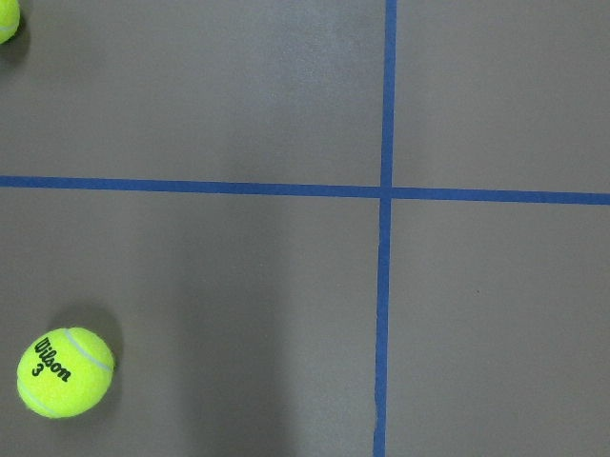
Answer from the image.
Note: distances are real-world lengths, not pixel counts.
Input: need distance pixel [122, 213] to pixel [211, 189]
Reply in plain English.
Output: The distance separating pixel [122, 213] and pixel [211, 189] is roughly 8.3 cm.
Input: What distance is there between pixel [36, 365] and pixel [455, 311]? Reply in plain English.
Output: A string stretched from pixel [36, 365] to pixel [455, 311] would measure 33.7 cm.
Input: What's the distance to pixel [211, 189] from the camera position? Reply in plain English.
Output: The camera is separated from pixel [211, 189] by 39.5 cm.
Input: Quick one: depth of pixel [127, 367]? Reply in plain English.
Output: The distance from the camera to pixel [127, 367] is 38.8 cm.
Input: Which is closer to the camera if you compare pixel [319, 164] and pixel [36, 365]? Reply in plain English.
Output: Between pixel [319, 164] and pixel [36, 365], the one more in the foreground is pixel [36, 365].
